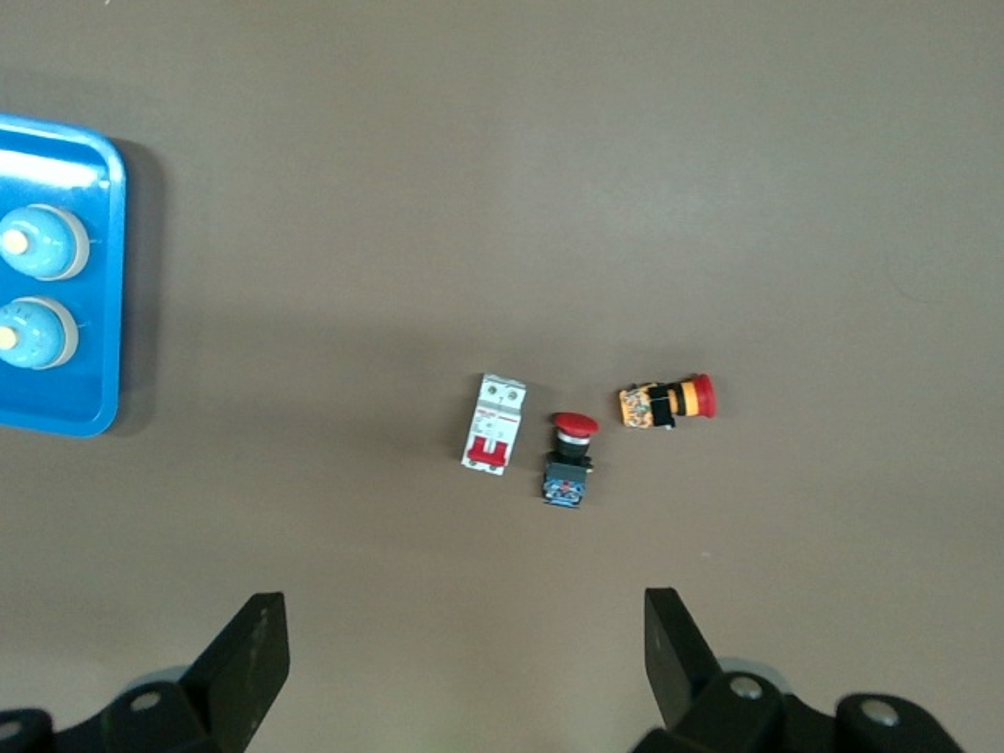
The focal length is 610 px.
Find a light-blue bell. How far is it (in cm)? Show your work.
Position in the image: (43, 242)
Edge pixels: (44, 204), (44, 280)
Size in the image = 280 − 204 = 76 px
Real size ≈ 6.3 cm
Depth = focal length × real size ÷ size in the image = 610 × 6.3 ÷ 76 = 50.6 cm
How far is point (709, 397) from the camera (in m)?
0.502
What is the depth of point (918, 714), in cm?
9.5
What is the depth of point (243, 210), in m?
0.521
